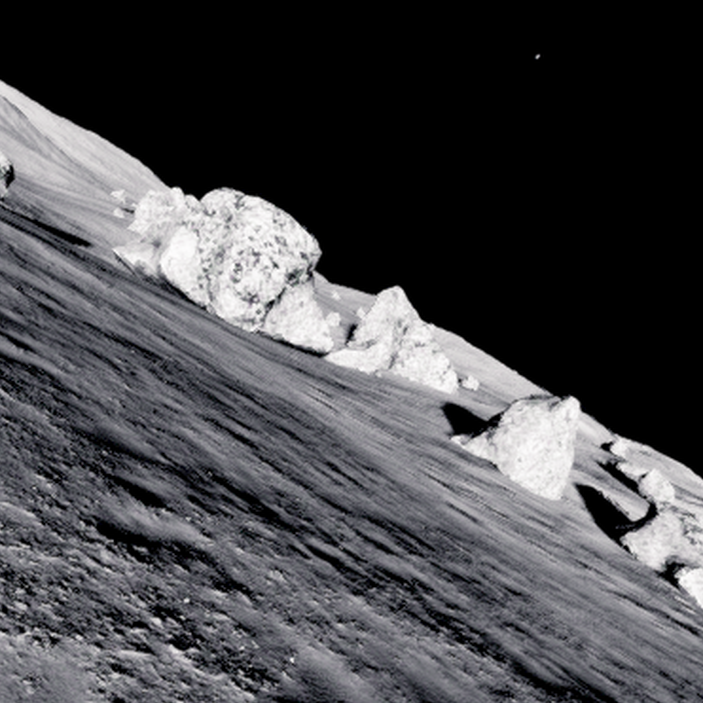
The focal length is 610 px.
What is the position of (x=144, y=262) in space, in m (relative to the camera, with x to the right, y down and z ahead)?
(-12.29, -5.17, 38.70)

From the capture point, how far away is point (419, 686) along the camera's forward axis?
521 centimetres

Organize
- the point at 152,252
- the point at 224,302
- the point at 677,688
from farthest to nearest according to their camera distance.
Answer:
the point at 152,252 → the point at 224,302 → the point at 677,688

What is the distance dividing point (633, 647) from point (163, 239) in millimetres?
35457

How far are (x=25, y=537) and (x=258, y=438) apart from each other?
23.8ft

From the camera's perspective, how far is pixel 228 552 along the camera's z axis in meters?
5.77

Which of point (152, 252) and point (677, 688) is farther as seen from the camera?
point (152, 252)

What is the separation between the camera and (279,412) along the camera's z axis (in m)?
15.7

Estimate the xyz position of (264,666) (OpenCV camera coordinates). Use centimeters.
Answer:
(-61, 226, 423)

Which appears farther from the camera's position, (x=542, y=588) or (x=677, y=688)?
(x=542, y=588)

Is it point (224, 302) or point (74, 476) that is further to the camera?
point (224, 302)

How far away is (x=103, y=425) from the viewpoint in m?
7.45

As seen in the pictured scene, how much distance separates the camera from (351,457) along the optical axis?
49.5 feet

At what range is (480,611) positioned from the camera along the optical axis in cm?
857

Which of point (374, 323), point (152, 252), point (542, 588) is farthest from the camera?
point (374, 323)

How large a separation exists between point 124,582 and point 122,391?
550 cm

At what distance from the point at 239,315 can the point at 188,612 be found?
32.1 m

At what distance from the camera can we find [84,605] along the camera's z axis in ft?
12.6

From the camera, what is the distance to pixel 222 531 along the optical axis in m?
6.19

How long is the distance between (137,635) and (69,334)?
8.39 metres

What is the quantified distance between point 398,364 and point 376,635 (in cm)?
4654

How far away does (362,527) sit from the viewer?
943 cm

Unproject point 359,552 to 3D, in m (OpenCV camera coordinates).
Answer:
(0.13, 2.78, 8.11)
